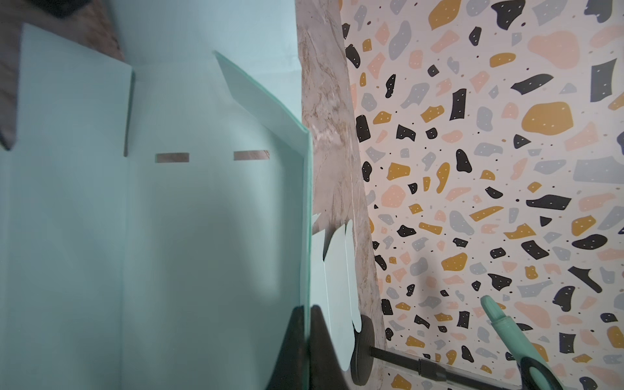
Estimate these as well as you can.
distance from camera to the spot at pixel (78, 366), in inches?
Depth: 4.0 inches.
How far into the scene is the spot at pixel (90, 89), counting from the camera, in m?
It's roughly 0.111 meters from the lens.
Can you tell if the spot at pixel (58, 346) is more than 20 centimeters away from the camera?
no
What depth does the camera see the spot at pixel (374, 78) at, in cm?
Estimated at 48.4 centimeters.
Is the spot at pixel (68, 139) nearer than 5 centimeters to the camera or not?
no
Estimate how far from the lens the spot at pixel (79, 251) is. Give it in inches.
It's 4.1 inches away.
